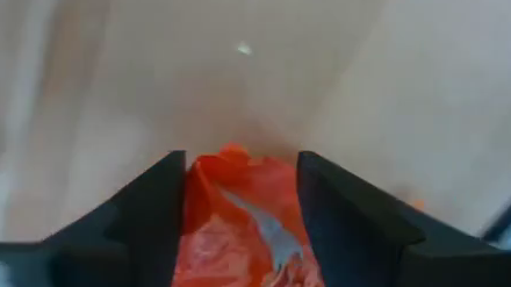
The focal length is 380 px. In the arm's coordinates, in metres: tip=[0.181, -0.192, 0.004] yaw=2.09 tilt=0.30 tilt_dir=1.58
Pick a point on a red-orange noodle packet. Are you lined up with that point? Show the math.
Red-orange noodle packet: at (238, 229)
Where the gripper would land: (247, 169)
Offset right in the image ≈ -0.006 m
Offset up in the image ≈ -0.010 m
Image right, in the arm's axes = (cos(yaw), sin(yaw)) = (cos(2.09), sin(2.09)) = (-0.496, 0.868)
Image up, in the arm's axes = (-sin(yaw), cos(yaw)) = (-0.868, -0.496)
Move = offset right * image right + offset up * image up = -0.006 * (-0.496, 0.868) + (-0.010) * (-0.868, -0.496) = (0.012, 0.000) m
Target = tip + move = (0.181, -0.192) + (0.012, 0.000) = (0.193, -0.192) m
Distance to move = sqrt(0.012^2 + 0.000^2) = 0.012 m
Lined up (within 0.02 m)? 0.012 < 0.02, so yes
